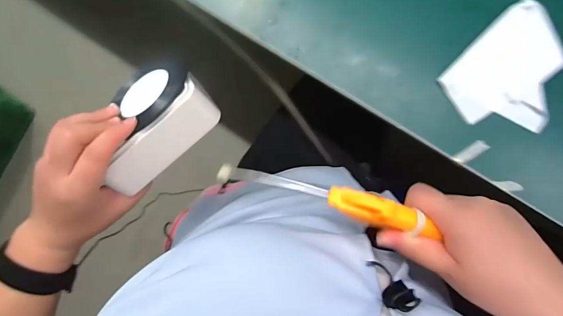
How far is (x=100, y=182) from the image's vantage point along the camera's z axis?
0.31 metres

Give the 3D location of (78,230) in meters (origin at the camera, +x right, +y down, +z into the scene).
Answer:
(-0.189, 0.068, 0.328)

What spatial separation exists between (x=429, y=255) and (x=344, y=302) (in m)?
0.08

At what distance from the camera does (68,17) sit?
53.55 inches

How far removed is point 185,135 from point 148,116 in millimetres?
41

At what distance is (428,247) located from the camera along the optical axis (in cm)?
27.1

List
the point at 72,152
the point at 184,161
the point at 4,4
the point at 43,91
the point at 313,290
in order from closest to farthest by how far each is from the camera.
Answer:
the point at 313,290 < the point at 72,152 < the point at 184,161 < the point at 4,4 < the point at 43,91

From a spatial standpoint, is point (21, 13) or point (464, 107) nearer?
point (464, 107)

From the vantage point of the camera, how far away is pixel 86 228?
0.33m

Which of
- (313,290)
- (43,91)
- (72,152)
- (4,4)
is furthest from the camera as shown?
(43,91)

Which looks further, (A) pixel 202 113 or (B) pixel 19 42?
(B) pixel 19 42

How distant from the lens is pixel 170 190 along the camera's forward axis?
980 mm

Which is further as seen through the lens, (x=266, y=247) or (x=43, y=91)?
(x=43, y=91)

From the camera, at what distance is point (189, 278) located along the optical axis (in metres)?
0.24

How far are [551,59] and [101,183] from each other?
42.8cm

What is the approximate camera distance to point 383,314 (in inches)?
9.88

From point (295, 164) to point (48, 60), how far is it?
1.27 meters

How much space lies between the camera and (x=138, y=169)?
341mm

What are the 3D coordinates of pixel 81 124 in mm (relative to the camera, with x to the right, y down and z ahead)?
(-172, -28, 302)

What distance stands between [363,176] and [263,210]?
0.478 ft

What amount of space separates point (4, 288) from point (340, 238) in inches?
12.51

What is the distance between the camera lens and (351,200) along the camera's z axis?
0.898ft

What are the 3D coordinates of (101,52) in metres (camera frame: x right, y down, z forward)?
(-0.751, -0.440, 1.467)
